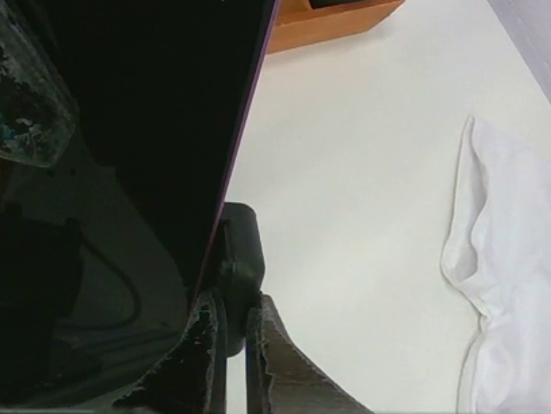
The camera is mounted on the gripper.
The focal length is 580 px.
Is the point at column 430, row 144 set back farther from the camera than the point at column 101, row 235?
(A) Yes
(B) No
(A) Yes
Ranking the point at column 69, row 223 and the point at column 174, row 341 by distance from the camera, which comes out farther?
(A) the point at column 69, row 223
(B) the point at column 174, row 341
(B) the point at column 174, row 341
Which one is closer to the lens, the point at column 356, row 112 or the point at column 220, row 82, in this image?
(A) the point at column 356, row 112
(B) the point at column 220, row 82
(B) the point at column 220, row 82
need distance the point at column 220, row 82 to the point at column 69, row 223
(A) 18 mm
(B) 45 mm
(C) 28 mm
(B) 45 mm
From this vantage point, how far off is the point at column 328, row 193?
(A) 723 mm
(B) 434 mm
(B) 434 mm
